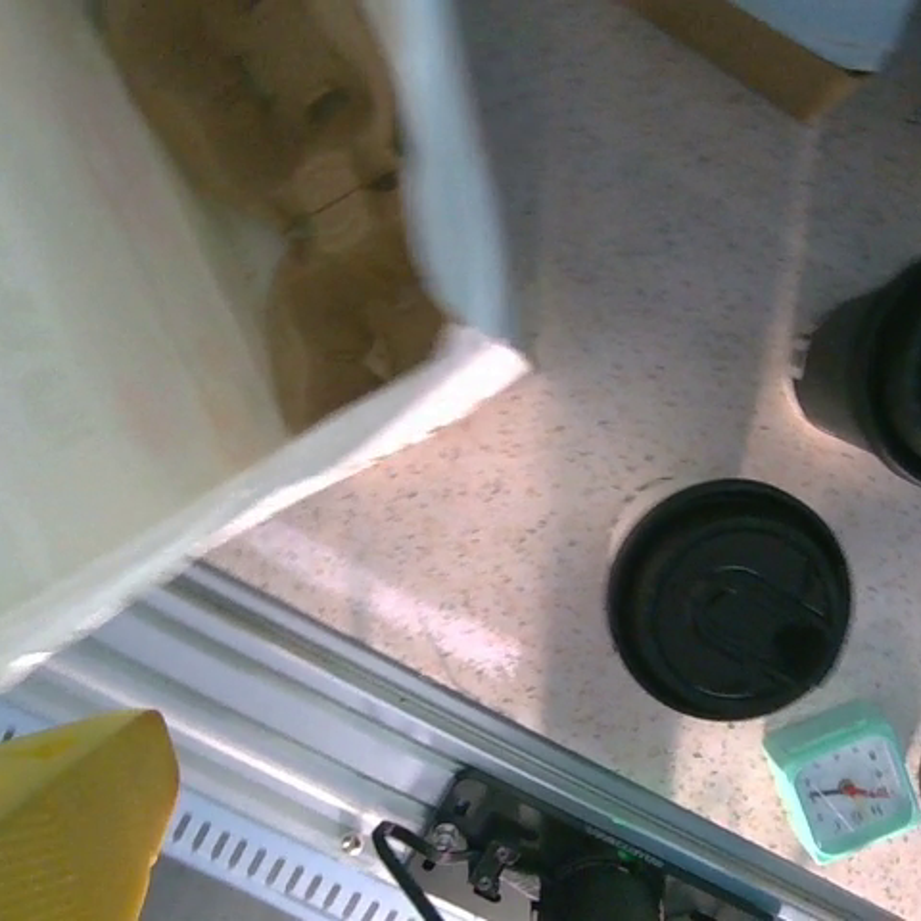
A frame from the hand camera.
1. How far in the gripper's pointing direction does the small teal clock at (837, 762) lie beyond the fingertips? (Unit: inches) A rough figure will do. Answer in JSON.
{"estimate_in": 8}
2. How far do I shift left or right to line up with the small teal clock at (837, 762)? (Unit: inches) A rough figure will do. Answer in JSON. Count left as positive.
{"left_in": -6}
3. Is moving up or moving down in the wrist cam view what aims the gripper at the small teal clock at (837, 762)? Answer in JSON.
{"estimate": "down"}
